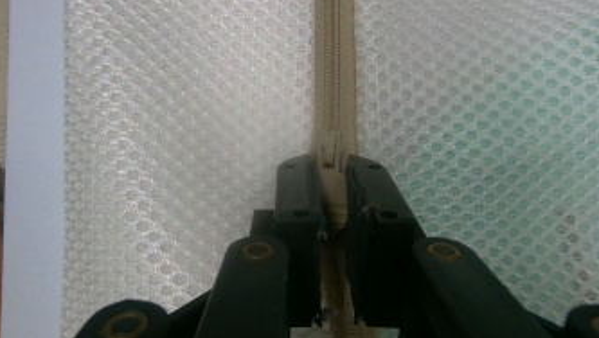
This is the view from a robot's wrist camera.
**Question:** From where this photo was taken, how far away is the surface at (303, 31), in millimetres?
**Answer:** Approximately 114 millimetres.

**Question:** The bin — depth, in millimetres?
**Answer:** I don't see the bin anywhere in the frame.

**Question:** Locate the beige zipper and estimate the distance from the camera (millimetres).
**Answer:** (337, 45), 106 millimetres

